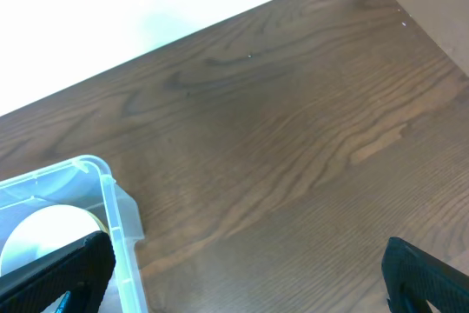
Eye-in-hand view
Q1. how far forward must the claw go to be level with the container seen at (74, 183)
Report lengths in mm. Roughly is fine.
A1. 205 mm

Q2. Do we move right or left to line up with the container?
A2. left

